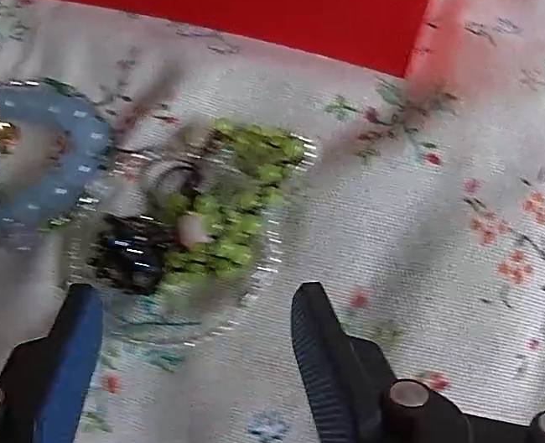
Q: Distance of point (462, 80) from the lens?
A: 16.3 centimetres
Q: How much distance separates the camera from point (396, 429)?
A: 7.2 centimetres
Q: Let me know whether point (164, 40) is farther from the camera than 40 centimetres.
A: no
Q: From point (396, 429), how far is point (310, 420)?
A: 6.7 centimetres
Q: From the viewpoint of this shot, is point (392, 2) under 23 centimetres away?
A: yes
Q: Work out how far point (277, 263) is from the camera's viewpoint.
A: 15.1 centimetres
